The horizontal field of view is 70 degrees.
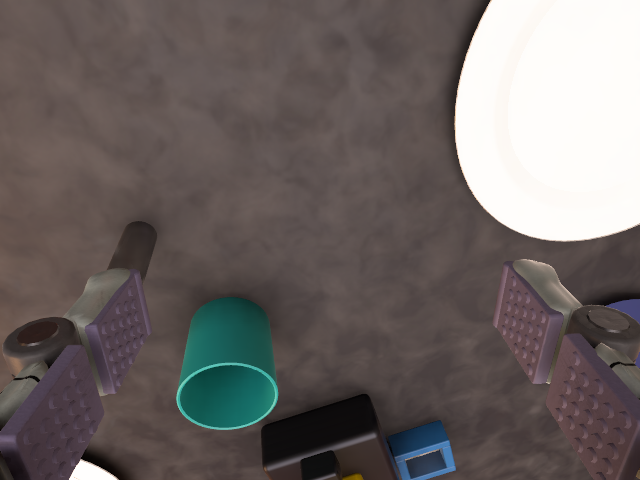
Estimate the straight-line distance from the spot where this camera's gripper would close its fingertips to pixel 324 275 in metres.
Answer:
0.312

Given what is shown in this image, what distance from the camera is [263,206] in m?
0.400

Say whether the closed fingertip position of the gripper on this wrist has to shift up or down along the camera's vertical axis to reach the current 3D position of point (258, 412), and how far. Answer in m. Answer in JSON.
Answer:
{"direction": "down", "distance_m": 0.142}

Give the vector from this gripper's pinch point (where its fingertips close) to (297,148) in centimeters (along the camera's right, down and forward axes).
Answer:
(-1.9, -9.2, 23.8)

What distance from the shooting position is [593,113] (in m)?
0.393

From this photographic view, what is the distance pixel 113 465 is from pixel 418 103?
21.48 inches

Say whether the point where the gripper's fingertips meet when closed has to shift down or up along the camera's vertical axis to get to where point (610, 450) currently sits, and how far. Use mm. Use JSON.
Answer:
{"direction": "down", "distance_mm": 24}

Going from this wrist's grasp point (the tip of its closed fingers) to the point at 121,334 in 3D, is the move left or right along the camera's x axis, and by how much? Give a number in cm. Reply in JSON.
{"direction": "left", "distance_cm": 5.4}

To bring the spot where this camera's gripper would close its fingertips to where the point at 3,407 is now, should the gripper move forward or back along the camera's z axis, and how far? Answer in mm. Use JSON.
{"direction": "back", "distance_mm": 52}

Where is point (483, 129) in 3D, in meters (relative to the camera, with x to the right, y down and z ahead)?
(0.135, -0.091, 0.377)

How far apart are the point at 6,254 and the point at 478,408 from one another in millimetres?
565

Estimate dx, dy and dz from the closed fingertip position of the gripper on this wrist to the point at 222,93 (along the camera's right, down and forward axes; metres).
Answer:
(-0.075, -0.128, 0.206)

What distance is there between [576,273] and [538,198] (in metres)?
0.131

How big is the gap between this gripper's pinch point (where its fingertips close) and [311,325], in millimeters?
352

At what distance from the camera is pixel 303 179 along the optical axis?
392 mm

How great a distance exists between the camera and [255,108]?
354 mm

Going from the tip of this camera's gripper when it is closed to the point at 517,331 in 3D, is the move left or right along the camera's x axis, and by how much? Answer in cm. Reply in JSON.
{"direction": "right", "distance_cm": 5.4}

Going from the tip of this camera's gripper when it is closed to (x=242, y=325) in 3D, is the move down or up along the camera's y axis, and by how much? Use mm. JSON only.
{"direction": "down", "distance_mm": 61}

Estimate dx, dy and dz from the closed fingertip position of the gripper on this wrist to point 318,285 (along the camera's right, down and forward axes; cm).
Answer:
(-0.2, 2.9, 31.7)

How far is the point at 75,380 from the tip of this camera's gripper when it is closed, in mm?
69
